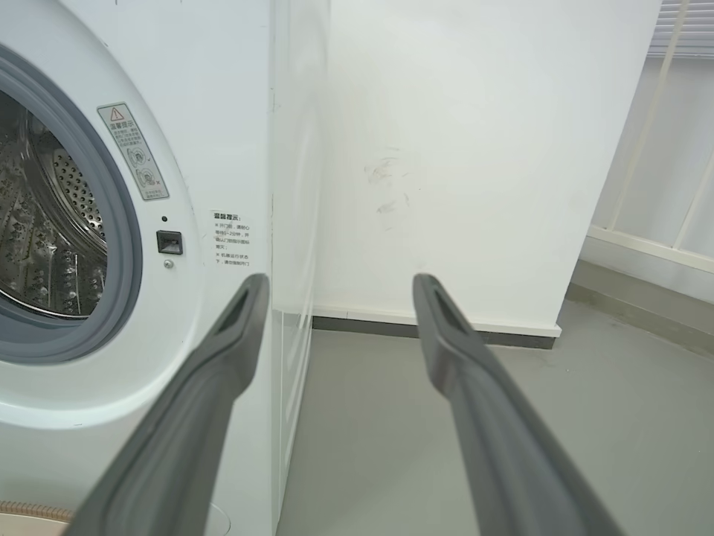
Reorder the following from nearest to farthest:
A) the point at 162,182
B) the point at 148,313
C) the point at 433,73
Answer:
the point at 162,182, the point at 148,313, the point at 433,73

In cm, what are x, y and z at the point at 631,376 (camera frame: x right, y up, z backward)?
(71.8, -28.4, -98.8)

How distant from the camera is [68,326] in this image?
0.447m

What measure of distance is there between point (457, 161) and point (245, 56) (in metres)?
0.702

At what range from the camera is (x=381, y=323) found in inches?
41.22

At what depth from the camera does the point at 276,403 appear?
423 mm

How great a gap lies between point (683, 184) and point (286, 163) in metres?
1.516

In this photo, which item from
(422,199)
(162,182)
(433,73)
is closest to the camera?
(162,182)

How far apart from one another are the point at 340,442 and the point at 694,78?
1551 mm

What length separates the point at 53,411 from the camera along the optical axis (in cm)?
41.7

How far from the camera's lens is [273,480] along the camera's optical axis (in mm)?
462

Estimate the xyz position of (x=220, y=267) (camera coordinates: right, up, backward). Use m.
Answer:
(-0.120, 0.001, -0.318)

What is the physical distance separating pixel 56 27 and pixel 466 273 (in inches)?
35.93

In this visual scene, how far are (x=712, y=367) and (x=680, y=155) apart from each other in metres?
0.706

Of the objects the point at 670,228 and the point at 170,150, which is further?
the point at 670,228

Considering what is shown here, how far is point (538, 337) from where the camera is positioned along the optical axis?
3.446 feet

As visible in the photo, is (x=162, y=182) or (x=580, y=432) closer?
(x=162, y=182)

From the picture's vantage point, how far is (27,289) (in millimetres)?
587

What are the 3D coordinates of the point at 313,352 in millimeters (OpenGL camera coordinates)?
(-115, -222, -970)

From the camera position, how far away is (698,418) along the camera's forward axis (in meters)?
0.858

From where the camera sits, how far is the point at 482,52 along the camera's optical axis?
0.778 meters

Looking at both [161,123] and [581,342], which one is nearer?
[161,123]

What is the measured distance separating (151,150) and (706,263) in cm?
164.0
